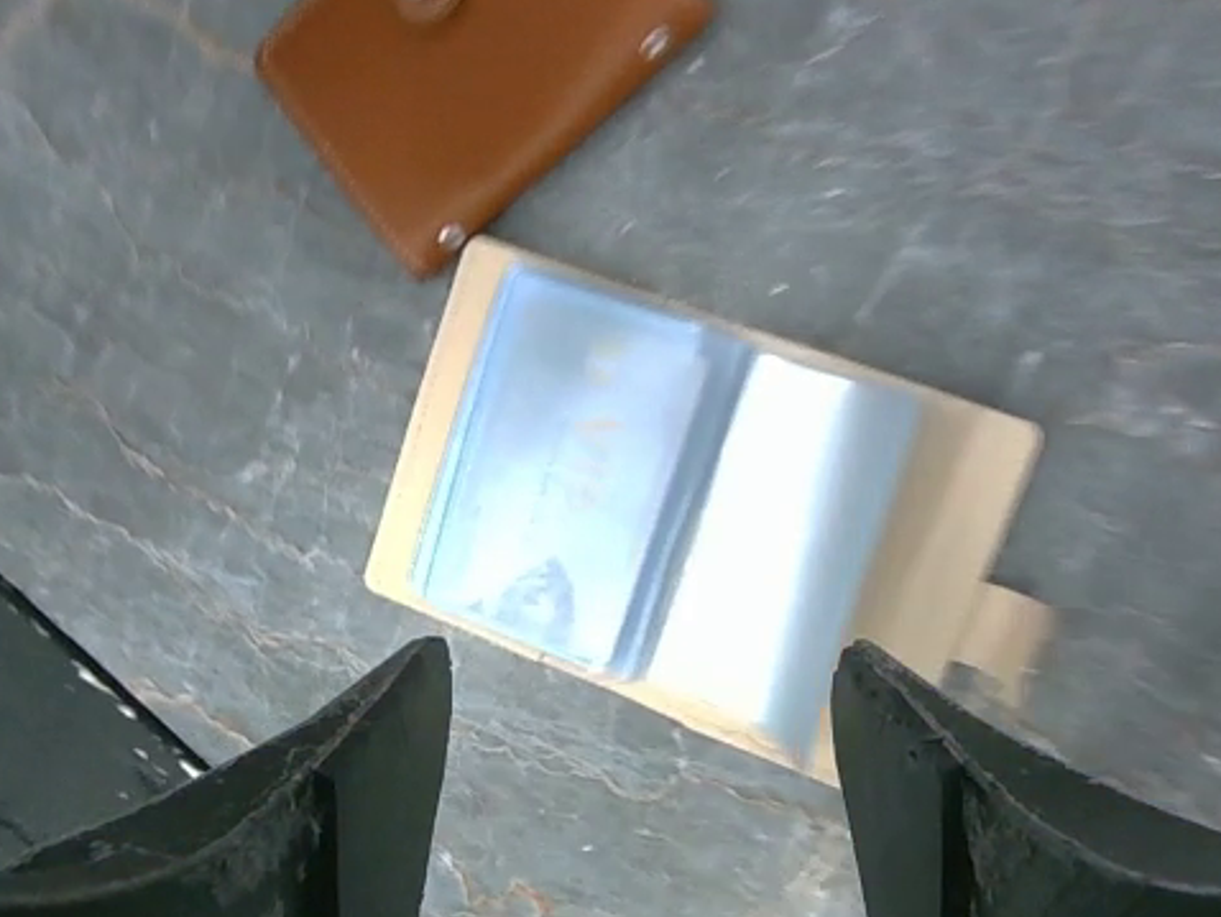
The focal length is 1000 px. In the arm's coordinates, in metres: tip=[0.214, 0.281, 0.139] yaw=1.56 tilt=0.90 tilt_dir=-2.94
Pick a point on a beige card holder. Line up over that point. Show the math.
Beige card holder: pixel (931, 609)
Spot straight below the gripper: (753, 608)
Gap right in the image ~ 0.044 m
Gap up in the image ~ 0.000 m
Image right, in the arm's axes = (cos(yaw), sin(yaw)) = (cos(1.56), sin(1.56)) = (0.011, 1.000)
Image up, in the arm's axes = (-sin(yaw), cos(yaw)) = (-1.000, 0.011)
Move = gap right * image right + gap up * image up = 0.044 * (0.011, 1.000) + 0.000 * (-1.000, 0.011) = (0.000, 0.044) m
New position = tip + move = (0.214, 0.281) + (0.000, 0.044) = (0.214, 0.325) m
Length of the move = sqrt(0.000**2 + 0.044**2) = 0.044 m
Lined up before the move (within 0.02 m)? 0.044 >= 0.02, so no
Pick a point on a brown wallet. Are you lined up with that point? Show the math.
Brown wallet: pixel (448, 60)
Spot straight below the gripper: (753, 608)
Gap right in the image ~ -0.078 m
Gap up in the image ~ 0.145 m
Image right, in the arm's axes = (cos(yaw), sin(yaw)) = (cos(1.56), sin(1.56)) = (0.011, 1.000)
Image up, in the arm's axes = (-sin(yaw), cos(yaw)) = (-1.000, 0.011)
Move = gap right * image right + gap up * image up = -0.078 * (0.011, 1.000) + 0.145 * (-1.000, 0.011) = (-0.146, -0.076) m
New position = tip + move = (0.214, 0.281) + (-0.146, -0.076) = (0.068, 0.205) m
Length of the move = sqrt((-0.146)**2 + (-0.076)**2) = 0.165 m
Lined up (within 0.02 m)? 0.165 >= 0.02, so no
